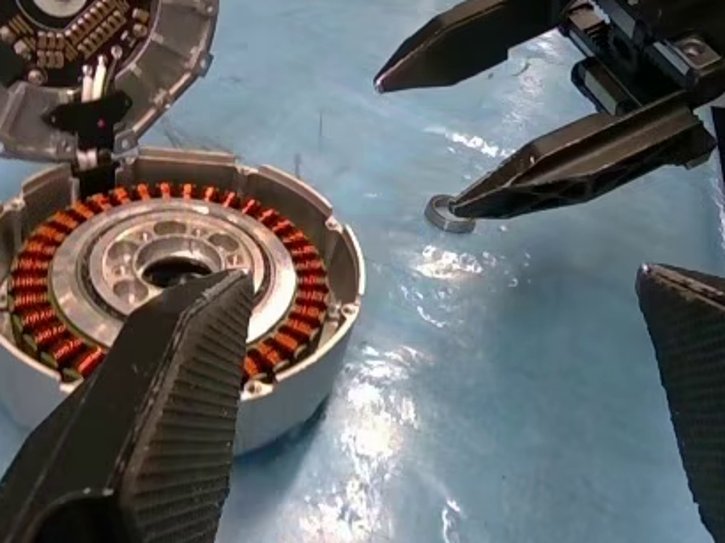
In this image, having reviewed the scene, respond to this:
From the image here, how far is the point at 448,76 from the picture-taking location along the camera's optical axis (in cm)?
23.8

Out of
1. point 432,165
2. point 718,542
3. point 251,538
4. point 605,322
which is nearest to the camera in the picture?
point 718,542

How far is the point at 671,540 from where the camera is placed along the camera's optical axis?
17.9 centimetres

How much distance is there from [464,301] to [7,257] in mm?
136

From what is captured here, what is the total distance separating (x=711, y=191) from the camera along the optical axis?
1.071ft

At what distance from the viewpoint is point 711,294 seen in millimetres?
85

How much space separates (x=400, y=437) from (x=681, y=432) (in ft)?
0.336

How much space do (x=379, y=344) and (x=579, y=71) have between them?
11.5cm

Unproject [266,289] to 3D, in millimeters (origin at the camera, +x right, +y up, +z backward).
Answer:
(-23, -4, -173)

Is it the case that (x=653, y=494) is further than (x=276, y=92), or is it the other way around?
(x=276, y=92)

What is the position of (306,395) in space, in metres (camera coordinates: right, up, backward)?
(-0.013, -0.029, -0.165)

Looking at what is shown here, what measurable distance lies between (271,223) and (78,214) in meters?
0.049

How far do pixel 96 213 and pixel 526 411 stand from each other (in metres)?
0.131

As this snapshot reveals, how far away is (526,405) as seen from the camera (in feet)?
0.669

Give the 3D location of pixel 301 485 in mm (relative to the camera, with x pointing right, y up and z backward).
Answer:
(-14, -51, -170)

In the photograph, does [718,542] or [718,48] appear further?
[718,48]

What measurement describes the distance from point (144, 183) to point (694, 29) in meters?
0.163

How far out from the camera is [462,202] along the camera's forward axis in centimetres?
20.4

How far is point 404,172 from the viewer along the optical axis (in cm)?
28.6

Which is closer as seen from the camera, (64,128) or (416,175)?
(64,128)

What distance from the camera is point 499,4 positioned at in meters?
0.226

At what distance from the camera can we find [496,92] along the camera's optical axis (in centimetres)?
36.0

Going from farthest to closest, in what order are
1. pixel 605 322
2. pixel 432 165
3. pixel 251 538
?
pixel 432 165 → pixel 605 322 → pixel 251 538
